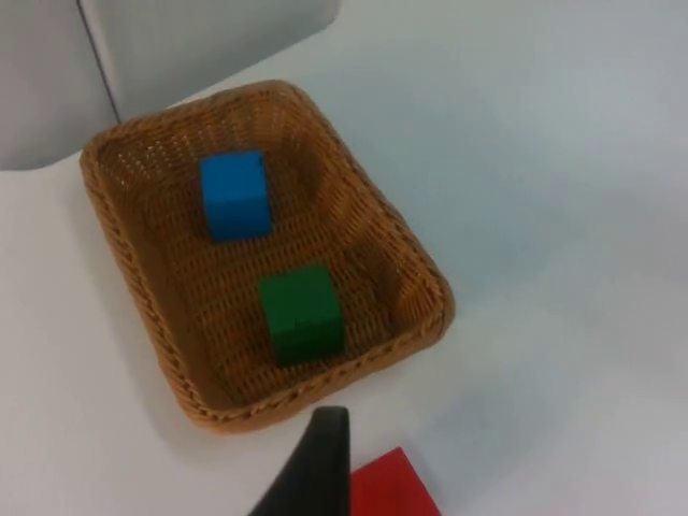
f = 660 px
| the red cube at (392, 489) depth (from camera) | 395 mm |
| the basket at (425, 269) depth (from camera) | 465 mm |
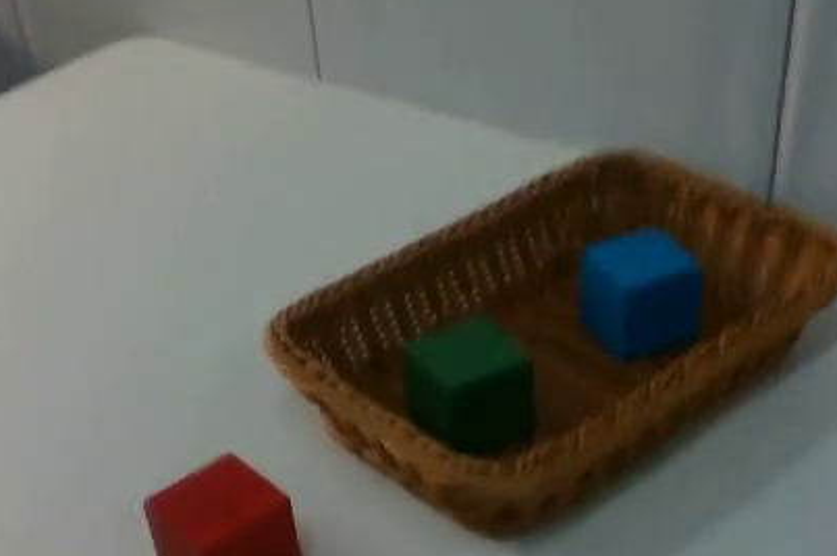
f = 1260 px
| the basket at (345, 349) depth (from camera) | 688 mm |
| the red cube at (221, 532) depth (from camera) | 560 mm |
